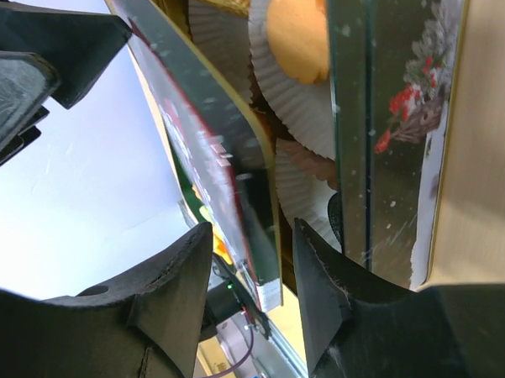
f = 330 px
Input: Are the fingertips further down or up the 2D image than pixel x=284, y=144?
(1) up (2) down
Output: (2) down
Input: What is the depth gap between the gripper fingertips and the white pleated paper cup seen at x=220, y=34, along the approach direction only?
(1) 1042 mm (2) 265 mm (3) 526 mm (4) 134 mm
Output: (4) 134 mm
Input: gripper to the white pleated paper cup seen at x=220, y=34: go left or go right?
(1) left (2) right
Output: (1) left
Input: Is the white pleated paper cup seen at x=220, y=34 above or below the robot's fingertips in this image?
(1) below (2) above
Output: (2) above
